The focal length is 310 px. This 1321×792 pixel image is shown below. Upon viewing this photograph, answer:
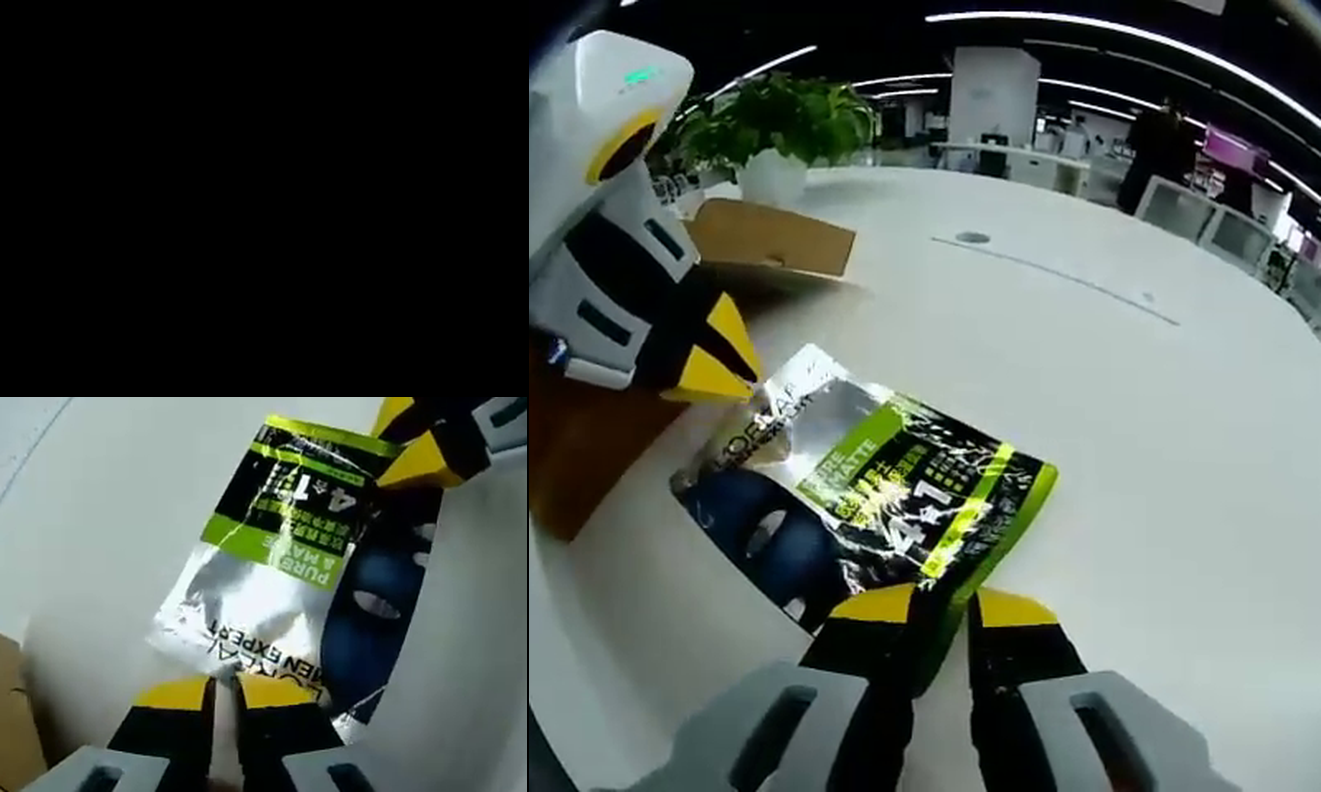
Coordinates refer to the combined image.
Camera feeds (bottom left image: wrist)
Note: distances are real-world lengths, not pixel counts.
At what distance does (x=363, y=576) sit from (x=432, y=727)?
0.087 metres

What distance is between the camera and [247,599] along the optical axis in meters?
0.153

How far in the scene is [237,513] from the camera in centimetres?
16.4

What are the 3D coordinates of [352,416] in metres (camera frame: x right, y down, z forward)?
(0.062, -0.113, 0.171)

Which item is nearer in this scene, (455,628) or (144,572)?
(455,628)

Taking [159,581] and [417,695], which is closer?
[417,695]

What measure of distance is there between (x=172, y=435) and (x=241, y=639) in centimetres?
15.1

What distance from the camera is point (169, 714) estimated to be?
0.079 m

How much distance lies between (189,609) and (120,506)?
0.297 feet

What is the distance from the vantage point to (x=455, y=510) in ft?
0.484

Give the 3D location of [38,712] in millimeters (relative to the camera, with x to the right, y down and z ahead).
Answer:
(-147, 90, 158)

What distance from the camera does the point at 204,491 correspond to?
175 mm

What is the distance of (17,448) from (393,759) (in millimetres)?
428

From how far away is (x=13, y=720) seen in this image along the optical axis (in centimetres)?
8.0

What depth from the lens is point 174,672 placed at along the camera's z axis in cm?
15.3

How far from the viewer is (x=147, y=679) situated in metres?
0.154

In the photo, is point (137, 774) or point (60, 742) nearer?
point (137, 774)
